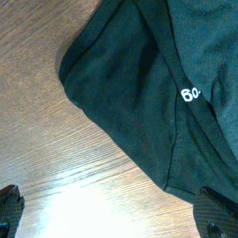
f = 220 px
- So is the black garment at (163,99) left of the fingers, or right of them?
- For alignment with the black garment at (163,99), the direction of travel is right.
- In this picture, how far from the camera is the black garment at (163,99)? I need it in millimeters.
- The z-distance from the camera to the black garment at (163,99) is 185 millimetres.
